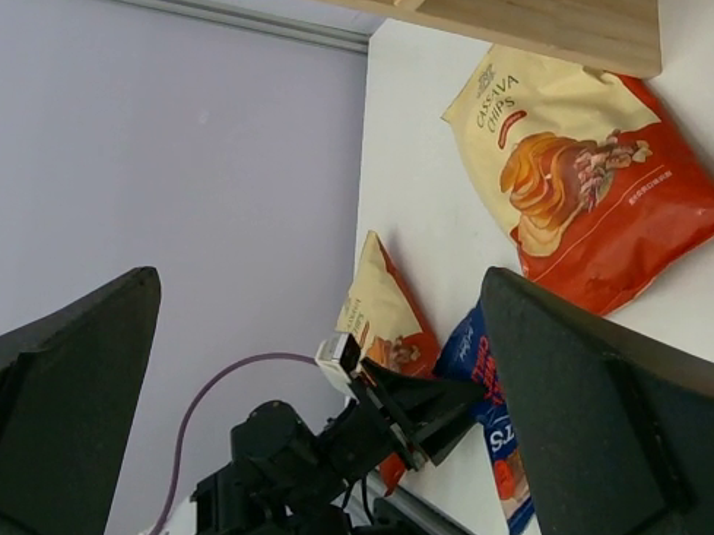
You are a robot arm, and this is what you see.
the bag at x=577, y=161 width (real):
6.2 in
